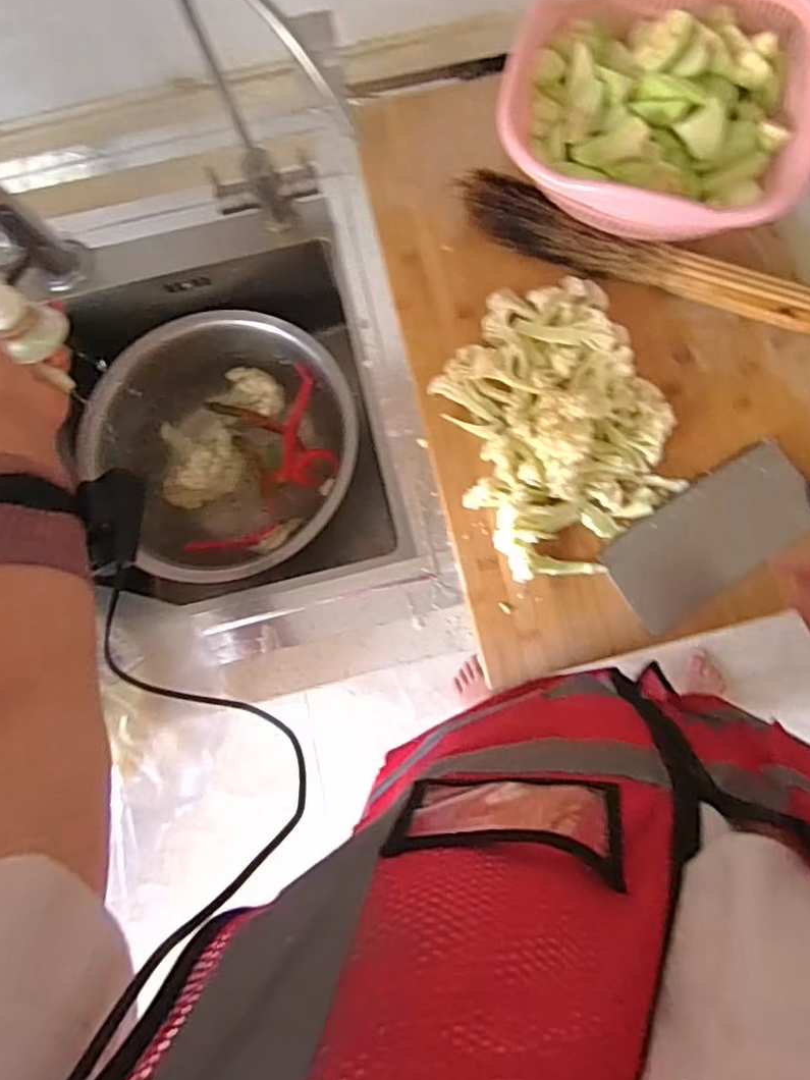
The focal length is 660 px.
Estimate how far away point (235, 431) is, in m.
0.696
